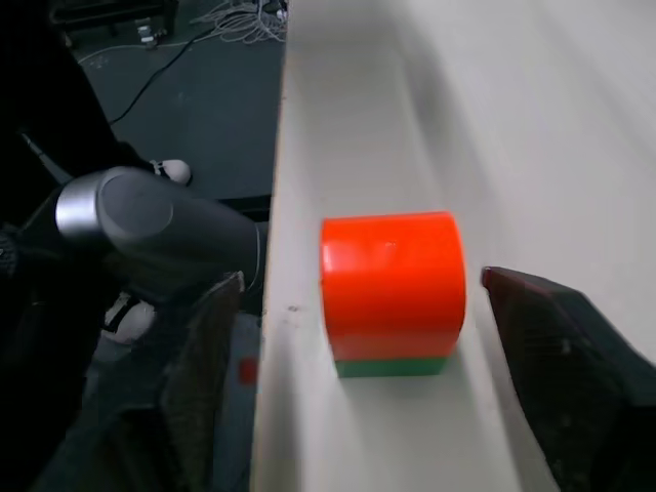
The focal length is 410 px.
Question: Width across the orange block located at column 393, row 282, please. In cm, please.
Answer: I'd say 3.0 centimetres.

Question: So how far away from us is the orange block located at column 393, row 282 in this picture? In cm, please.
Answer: Depth: 8.7 centimetres.

